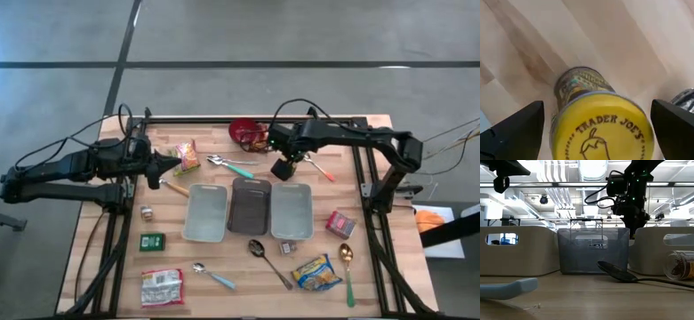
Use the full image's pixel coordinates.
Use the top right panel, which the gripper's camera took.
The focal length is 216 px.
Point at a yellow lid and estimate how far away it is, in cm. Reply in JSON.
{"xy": [599, 144], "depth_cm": 9.3}
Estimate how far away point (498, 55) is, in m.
0.188
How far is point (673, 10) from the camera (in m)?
0.200
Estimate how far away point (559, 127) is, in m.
0.093
